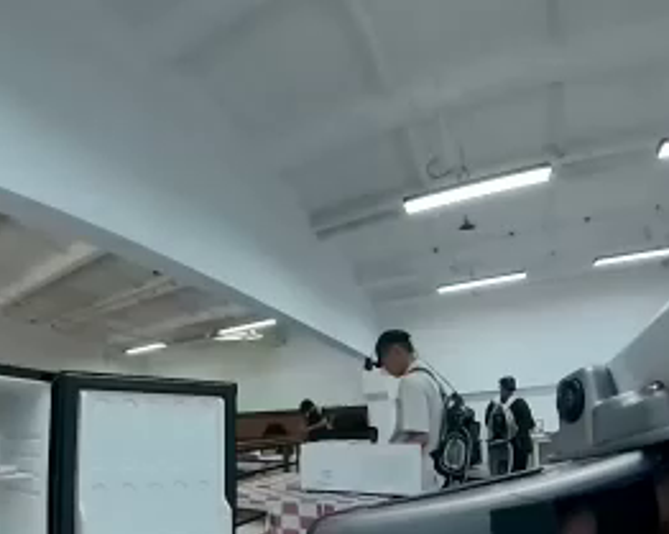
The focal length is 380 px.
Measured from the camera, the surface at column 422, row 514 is 0.10 m away.
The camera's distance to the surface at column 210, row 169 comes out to 2.99 m.
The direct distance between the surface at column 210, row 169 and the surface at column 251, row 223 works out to 0.61 m.
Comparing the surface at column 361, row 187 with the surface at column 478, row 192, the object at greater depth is the surface at column 361, row 187.
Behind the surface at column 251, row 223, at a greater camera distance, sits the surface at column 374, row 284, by 2.56 m.
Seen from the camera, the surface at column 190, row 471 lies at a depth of 0.71 m.
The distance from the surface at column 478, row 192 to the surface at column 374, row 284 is 2.87 m.
